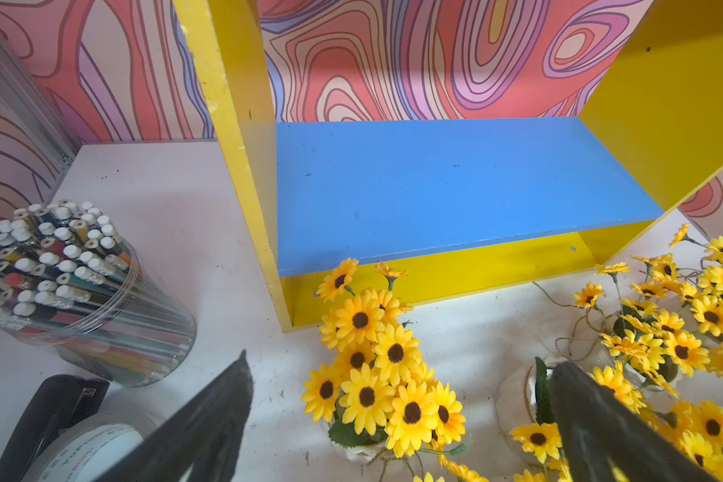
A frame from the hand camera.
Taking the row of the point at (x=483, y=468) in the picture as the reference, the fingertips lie above it.
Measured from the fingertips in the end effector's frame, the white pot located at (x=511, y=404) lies 12.3 cm right, 24.5 cm down and 14.4 cm forward.
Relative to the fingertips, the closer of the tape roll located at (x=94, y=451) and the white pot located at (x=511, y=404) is the white pot.
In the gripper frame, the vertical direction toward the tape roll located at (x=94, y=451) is down.
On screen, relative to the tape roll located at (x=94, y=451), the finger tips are higher.
